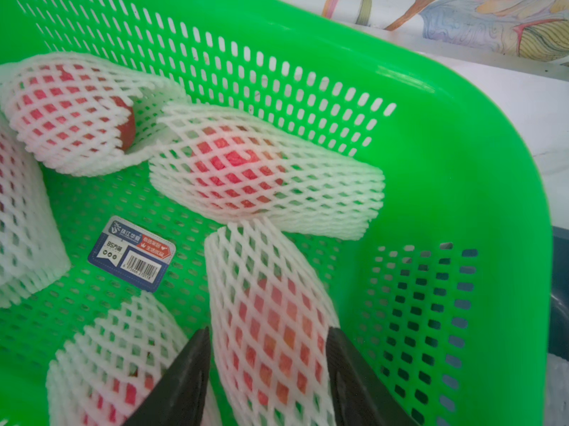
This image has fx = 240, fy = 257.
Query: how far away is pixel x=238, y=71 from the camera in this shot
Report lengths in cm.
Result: 13.3
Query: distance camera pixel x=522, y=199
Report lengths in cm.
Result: 10.3
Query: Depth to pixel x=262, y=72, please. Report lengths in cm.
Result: 12.8
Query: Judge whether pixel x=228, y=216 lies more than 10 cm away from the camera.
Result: yes
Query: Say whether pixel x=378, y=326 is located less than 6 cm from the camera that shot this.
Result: no
